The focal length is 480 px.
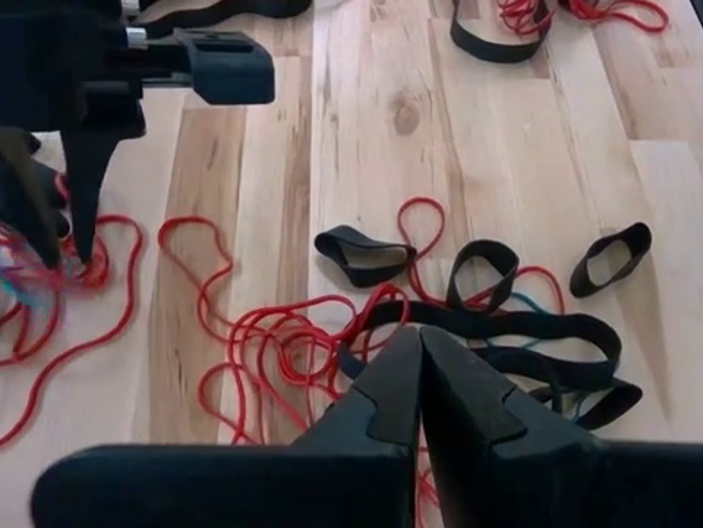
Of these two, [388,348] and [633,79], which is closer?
[388,348]

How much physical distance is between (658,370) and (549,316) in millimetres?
68

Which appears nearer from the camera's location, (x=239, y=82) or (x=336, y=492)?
(x=336, y=492)

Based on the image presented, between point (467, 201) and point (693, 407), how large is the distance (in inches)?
6.71

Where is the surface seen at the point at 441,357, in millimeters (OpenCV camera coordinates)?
(17, 17, 86)

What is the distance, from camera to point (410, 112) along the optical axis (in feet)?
1.077

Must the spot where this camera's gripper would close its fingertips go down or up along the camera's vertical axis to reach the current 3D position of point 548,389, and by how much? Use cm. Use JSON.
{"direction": "down", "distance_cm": 4.6}

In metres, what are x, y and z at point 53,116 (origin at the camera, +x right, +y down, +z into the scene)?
(-0.106, -0.052, 0.174)

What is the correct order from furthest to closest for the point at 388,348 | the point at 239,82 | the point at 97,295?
1. the point at 97,295
2. the point at 239,82
3. the point at 388,348

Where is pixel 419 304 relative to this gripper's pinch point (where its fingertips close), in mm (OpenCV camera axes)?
(21, 2, 149)

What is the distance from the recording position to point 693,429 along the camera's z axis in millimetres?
239

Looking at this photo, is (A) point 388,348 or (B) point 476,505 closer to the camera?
(B) point 476,505

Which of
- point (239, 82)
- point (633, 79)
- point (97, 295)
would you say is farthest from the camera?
point (633, 79)

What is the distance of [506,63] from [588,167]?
103 millimetres

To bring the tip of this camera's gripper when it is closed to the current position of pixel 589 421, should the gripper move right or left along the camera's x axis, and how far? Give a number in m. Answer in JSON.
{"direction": "right", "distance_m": 0.105}

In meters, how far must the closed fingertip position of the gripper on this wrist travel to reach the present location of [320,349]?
0.155

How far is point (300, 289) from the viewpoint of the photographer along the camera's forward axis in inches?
10.78

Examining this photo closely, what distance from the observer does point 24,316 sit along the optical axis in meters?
0.268

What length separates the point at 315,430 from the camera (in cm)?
6.1

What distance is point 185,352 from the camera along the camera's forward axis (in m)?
0.260

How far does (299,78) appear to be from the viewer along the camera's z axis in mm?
341

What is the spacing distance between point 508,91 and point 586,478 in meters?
0.345

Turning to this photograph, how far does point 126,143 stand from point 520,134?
26.3 cm

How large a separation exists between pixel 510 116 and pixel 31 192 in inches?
11.17

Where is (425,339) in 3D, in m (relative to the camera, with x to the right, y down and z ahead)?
(0.015, 0.015, 0.096)

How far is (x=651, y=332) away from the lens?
0.858 ft

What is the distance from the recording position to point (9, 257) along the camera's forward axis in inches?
11.05
